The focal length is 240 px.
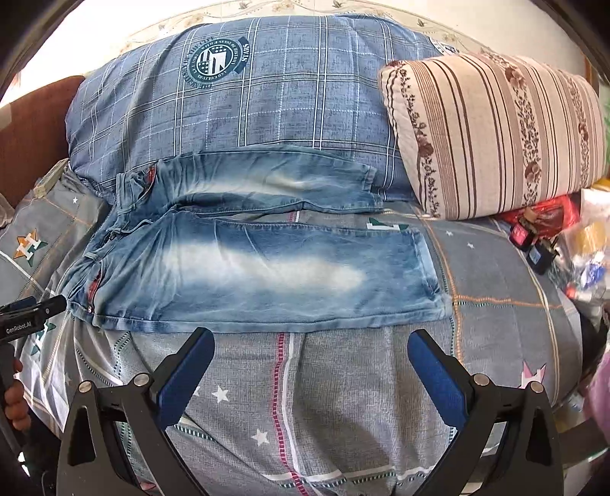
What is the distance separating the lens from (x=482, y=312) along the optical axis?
251 millimetres

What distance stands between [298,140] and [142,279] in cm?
36.8

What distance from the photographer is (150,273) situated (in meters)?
0.27

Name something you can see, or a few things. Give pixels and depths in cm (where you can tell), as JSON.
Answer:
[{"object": "large blue plaid pillow", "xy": [248, 99], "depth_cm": 38.0}, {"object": "jeans", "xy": [266, 267], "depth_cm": 29.4}, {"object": "beige striped pillow", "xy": [495, 133]}]

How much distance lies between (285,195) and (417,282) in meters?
0.27

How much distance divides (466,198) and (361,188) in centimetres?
20.6

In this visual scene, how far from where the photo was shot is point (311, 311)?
0.25 meters

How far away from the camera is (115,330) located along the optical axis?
21.4cm

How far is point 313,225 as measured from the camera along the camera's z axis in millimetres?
368

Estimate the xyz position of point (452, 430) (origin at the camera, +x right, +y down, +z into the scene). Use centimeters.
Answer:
(13.3, 15.7, 14.6)

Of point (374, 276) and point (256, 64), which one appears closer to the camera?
point (374, 276)

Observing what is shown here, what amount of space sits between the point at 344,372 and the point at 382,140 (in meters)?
0.42

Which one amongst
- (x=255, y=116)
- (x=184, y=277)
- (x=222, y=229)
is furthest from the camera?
(x=255, y=116)

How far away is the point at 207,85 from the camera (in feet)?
1.17

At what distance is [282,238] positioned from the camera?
337mm

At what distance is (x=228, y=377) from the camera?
197mm

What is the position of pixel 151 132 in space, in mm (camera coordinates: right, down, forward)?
(-348, -282, 381)

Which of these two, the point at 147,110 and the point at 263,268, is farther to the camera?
the point at 147,110
